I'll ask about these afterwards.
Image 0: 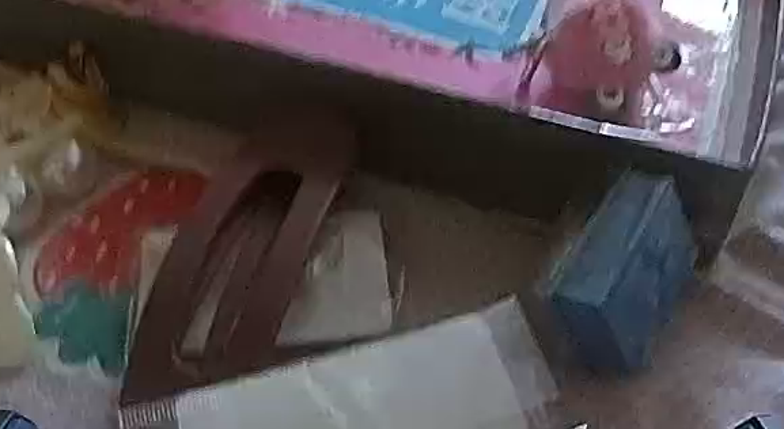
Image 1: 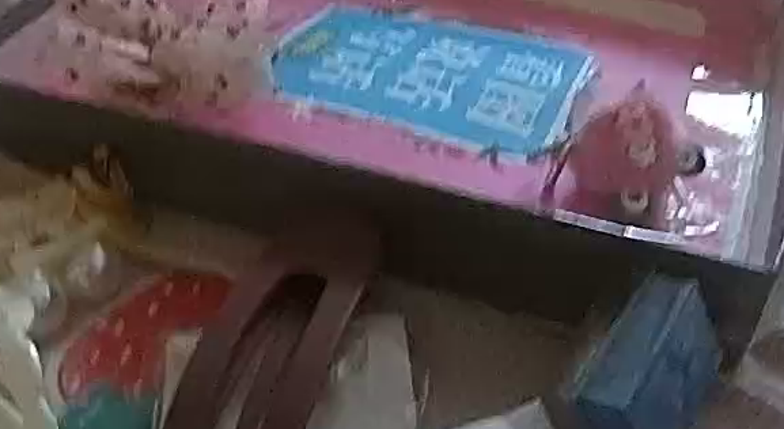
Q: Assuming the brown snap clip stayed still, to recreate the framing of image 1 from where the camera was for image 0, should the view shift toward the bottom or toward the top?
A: toward the top
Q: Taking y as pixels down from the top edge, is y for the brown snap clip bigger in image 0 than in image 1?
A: no
